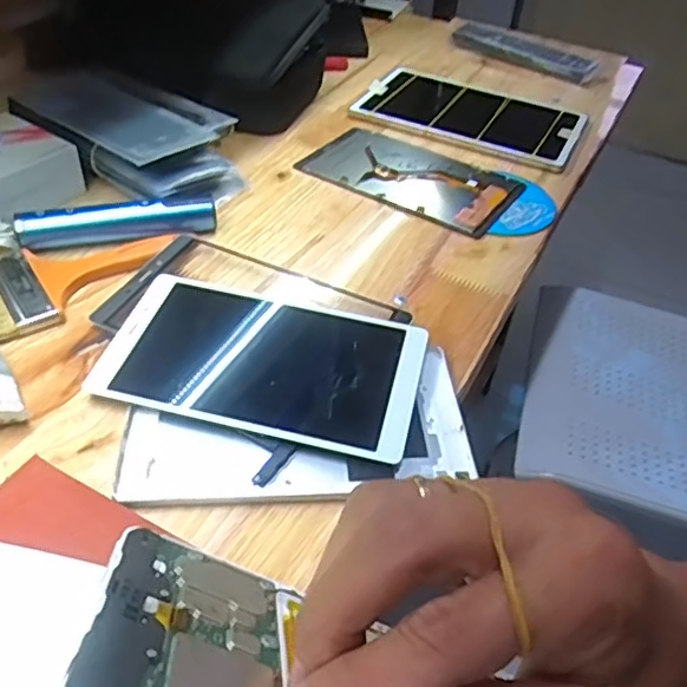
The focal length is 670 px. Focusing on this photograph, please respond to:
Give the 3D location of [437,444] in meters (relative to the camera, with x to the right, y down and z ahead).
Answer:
(0.058, 0.063, 0.420)

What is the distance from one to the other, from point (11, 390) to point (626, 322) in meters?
0.793

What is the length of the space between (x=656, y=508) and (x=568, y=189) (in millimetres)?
364

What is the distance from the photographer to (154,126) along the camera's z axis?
0.570 meters

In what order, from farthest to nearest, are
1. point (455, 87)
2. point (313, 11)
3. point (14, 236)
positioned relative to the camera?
point (455, 87) > point (313, 11) > point (14, 236)

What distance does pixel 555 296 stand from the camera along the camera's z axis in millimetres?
976

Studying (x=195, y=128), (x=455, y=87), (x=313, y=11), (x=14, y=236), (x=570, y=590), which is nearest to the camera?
(x=570, y=590)

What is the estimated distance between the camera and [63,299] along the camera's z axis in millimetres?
484

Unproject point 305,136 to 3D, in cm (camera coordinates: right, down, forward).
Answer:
(-4.0, -21.4, 69.7)

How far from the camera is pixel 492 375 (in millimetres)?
1273

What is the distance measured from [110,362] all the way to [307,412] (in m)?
0.131

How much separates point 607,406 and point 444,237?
383 mm

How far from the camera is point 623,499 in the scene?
2.459 ft

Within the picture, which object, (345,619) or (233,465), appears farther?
(233,465)

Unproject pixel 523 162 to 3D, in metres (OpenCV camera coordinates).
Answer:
(0.182, -0.184, 0.682)

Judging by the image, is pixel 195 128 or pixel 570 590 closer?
pixel 570 590

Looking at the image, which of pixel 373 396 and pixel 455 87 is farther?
pixel 455 87

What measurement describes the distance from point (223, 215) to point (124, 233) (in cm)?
8.5

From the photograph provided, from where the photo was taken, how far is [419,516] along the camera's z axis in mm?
173

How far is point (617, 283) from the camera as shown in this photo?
1.813 meters

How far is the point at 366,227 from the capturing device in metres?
0.598

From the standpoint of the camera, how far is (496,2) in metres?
1.606

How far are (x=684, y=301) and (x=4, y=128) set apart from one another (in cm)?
164.7
